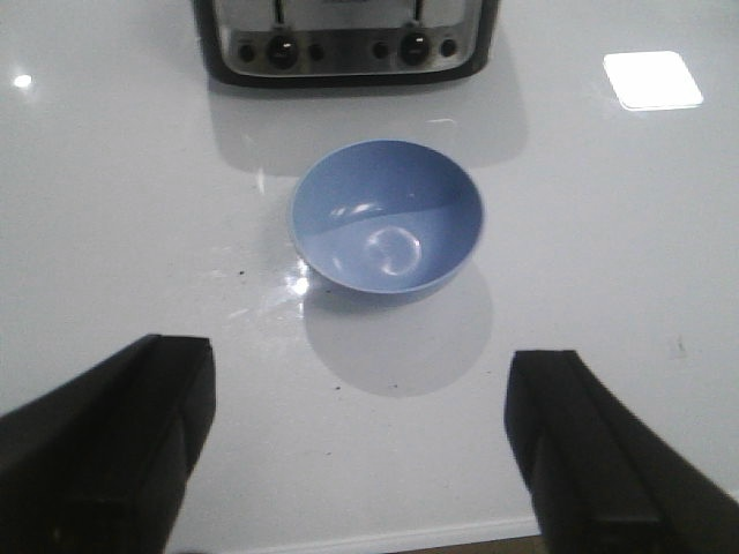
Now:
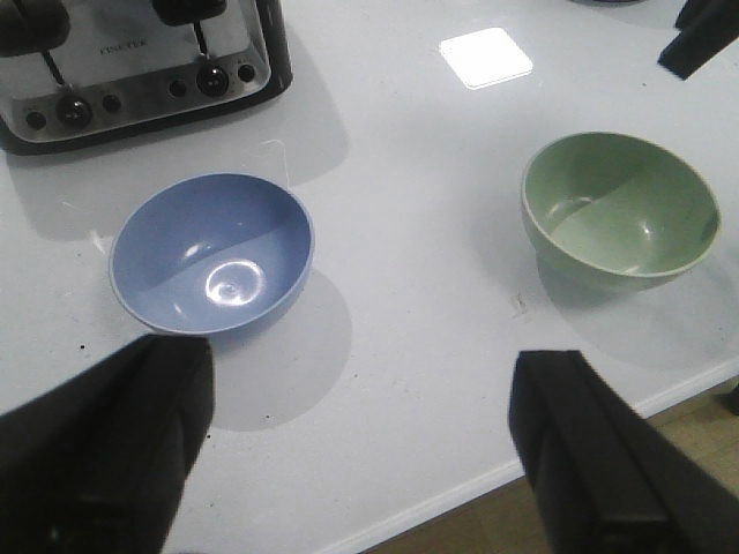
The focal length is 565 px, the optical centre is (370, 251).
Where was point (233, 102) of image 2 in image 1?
[427, 74]
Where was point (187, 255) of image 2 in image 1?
[356, 212]
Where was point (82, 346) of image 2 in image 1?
[241, 272]
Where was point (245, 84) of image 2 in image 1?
[443, 59]
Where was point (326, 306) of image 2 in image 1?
[473, 297]
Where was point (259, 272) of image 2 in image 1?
[416, 247]
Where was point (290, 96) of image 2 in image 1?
[480, 79]
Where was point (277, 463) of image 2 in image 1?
[396, 433]
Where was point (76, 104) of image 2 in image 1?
[286, 45]
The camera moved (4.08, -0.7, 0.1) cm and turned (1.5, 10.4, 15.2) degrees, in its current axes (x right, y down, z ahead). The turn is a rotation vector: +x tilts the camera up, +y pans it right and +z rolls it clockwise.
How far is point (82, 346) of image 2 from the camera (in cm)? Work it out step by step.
Match in image 1: (241, 272)
Lens distortion: small
With the camera's turn undone = (241, 272) rotated by (-1.5, -10.4, -15.2) degrees = (141, 338)
Shift in x = 141 - 82 = 59 px
Pixels from centre = 141 - 370 = -229 px
Depth = (focal length * move right - pixels from centre * move ahead) / shift = (565 * 4.08 - (-229) * 0.1) / 59 = (2305.2 - (-22.9)) / 59 = 2328.1 / 59 = 39.5 cm
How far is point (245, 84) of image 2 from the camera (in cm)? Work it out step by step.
Match in image 1: (443, 59)
Lens distortion: small
With the camera's turn undone = (443, 59) rotated by (-1.5, -10.4, -15.2) degrees = (291, 76)
Shift in x = 291 - 245 = 46 px
Pixels from centre = 291 - 370 = -79 px
Depth = (focal length * move right - pixels from centre * move ahead) / shift = (565 * 4.08 - (-79) * 0.1) / 46 = (2305.2 - (-7.9)) / 46 = 2313.1 / 46 = 50.3 cm
